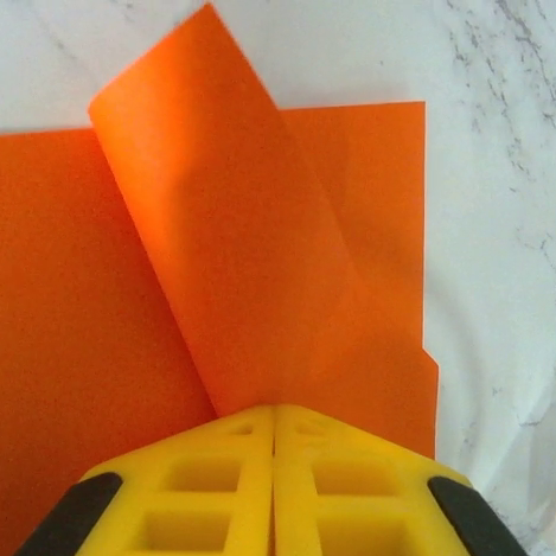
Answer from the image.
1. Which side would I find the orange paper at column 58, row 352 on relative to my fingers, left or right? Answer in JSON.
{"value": "left"}
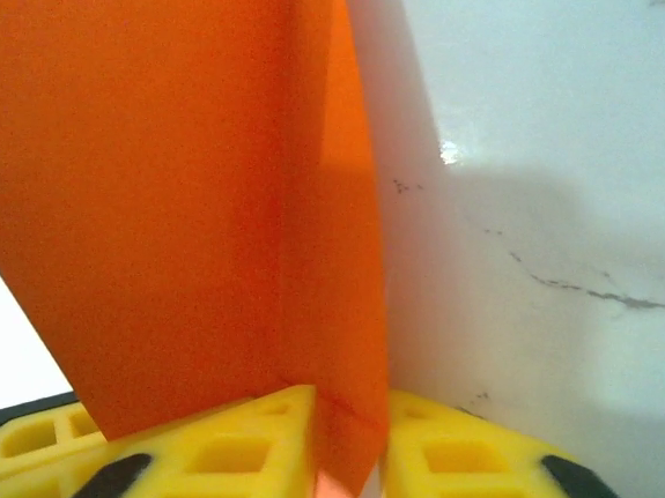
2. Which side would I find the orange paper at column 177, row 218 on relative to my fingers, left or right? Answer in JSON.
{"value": "left"}
